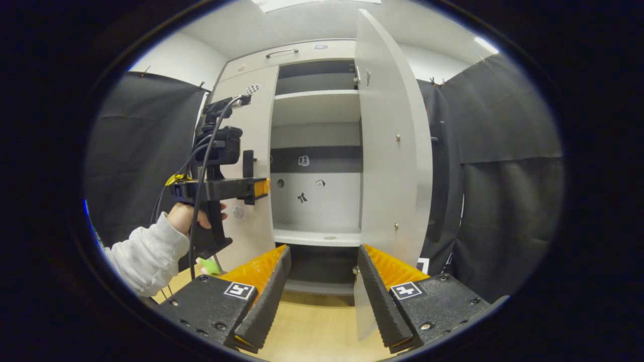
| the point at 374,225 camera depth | 236 mm |
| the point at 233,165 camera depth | 385 mm |
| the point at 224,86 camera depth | 383 mm |
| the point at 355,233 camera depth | 483 mm |
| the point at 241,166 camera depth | 382 mm |
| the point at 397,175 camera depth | 140 mm |
